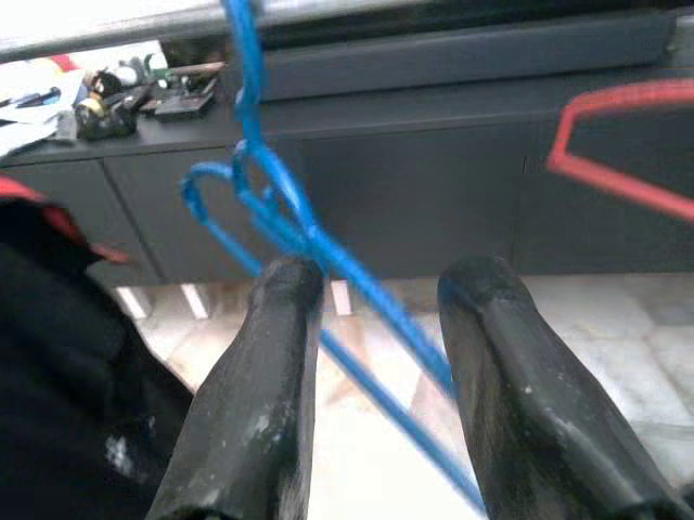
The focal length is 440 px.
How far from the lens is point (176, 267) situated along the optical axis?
1015 millimetres

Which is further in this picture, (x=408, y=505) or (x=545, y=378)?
(x=408, y=505)

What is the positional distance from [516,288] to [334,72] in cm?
80.2

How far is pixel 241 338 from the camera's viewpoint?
0.069 m

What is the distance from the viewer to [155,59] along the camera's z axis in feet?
3.392

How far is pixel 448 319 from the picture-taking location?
9.5cm

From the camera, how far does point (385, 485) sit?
2.560ft

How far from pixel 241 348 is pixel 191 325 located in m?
1.167

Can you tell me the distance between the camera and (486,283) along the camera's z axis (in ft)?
0.274

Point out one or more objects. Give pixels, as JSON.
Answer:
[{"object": "blue hanger", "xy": [284, 217]}]

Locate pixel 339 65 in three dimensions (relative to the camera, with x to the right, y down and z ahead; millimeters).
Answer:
(-19, -360, 792)

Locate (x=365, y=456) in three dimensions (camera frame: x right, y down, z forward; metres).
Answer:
(0.029, 0.367, 0.823)

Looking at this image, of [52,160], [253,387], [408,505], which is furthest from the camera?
[52,160]

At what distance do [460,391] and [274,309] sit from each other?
0.042m

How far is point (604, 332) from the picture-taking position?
93.3 cm

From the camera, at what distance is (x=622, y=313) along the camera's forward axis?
0.958 m

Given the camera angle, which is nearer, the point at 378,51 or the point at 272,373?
the point at 272,373
